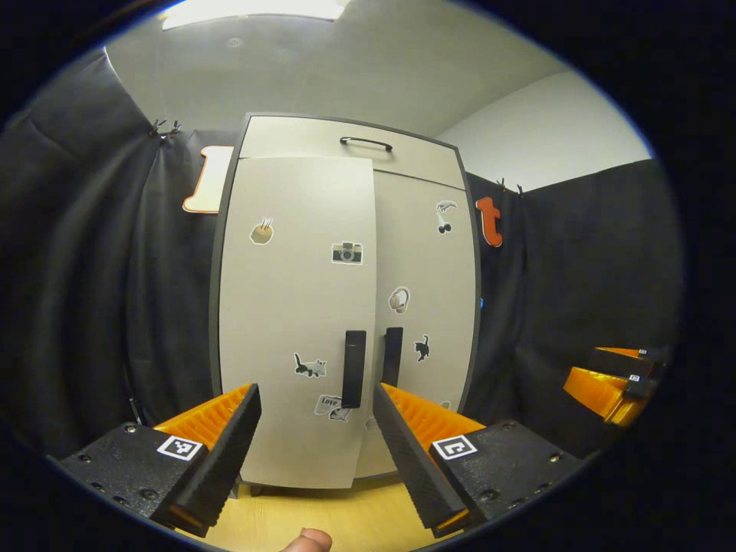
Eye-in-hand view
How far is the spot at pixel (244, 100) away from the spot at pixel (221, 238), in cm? 212.7 centimetres.
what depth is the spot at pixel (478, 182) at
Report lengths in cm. 109.1 centimetres.
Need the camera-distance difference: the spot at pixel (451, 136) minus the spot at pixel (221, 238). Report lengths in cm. 162.2 centimetres.
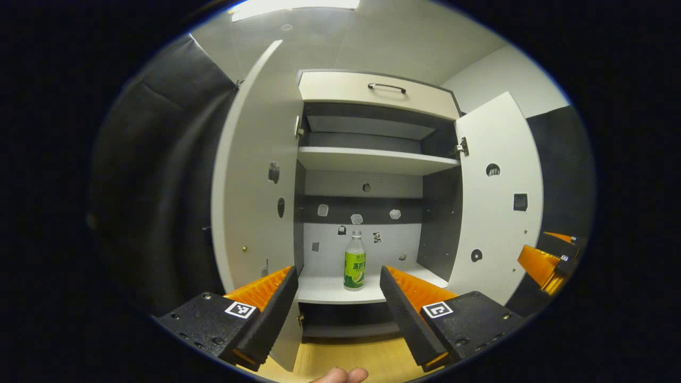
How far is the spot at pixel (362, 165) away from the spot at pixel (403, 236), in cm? 36.6 centimetres.
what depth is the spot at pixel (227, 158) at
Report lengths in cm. 12.0 centimetres.
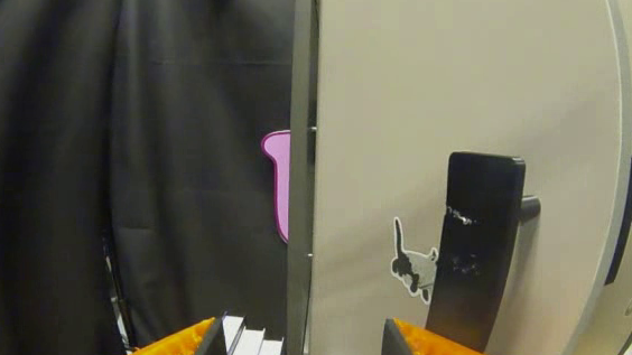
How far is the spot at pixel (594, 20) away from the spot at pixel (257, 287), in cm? 77.9 centimetres.
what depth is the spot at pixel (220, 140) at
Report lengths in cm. 69.5 centimetres.
